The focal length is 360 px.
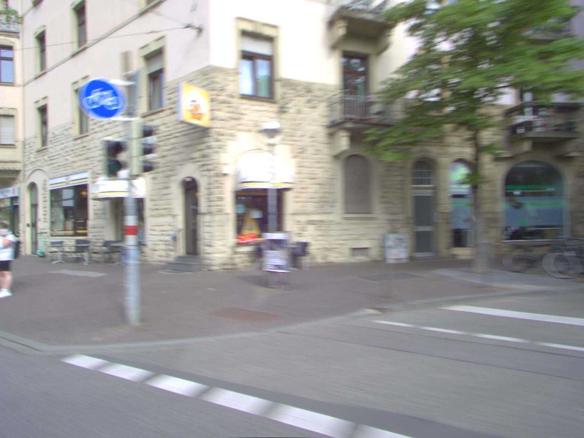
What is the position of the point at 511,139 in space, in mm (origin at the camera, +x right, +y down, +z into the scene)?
(8480, -2944, 14509)

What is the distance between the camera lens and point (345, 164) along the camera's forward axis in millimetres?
12802

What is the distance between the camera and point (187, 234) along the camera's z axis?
11506 mm

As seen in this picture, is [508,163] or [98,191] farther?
[508,163]

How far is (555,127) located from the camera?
47.0 feet

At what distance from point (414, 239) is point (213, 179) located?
7575mm

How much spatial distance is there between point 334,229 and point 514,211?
25.1ft

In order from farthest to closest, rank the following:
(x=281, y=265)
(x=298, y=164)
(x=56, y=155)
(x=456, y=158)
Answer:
(x=56, y=155) → (x=456, y=158) → (x=298, y=164) → (x=281, y=265)

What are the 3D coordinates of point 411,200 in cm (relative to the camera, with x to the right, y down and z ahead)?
(435, -63, 1344)

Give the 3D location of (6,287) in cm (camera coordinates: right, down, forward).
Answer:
(-668, 154, 795)

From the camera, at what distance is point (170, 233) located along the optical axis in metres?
11.5

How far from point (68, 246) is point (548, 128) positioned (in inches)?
796

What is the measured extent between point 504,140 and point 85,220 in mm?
18163

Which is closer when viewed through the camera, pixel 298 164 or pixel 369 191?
pixel 298 164

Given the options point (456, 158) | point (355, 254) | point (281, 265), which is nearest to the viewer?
point (281, 265)

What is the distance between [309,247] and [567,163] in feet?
36.8

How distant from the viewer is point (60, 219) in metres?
16.6

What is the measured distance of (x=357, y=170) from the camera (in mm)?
12939

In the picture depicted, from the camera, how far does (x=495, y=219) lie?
14.3 m

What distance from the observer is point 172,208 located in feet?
37.8

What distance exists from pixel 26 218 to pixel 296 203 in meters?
15.3

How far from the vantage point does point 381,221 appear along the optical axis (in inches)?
510
